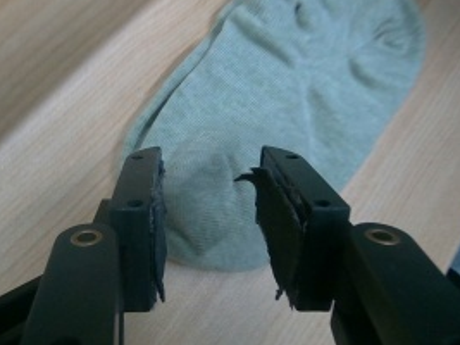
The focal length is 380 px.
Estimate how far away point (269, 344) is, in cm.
14.1
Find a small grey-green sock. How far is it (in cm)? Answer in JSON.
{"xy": [295, 80], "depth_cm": 15.2}
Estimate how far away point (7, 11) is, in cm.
13.0
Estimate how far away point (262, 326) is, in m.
0.14
